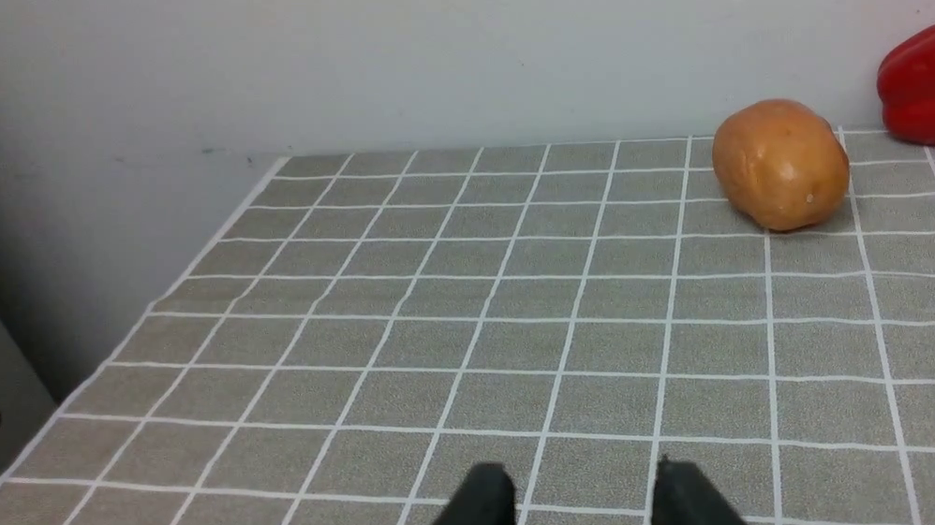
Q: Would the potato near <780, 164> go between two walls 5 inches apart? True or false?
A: true
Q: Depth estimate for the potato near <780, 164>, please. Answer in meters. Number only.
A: 0.429
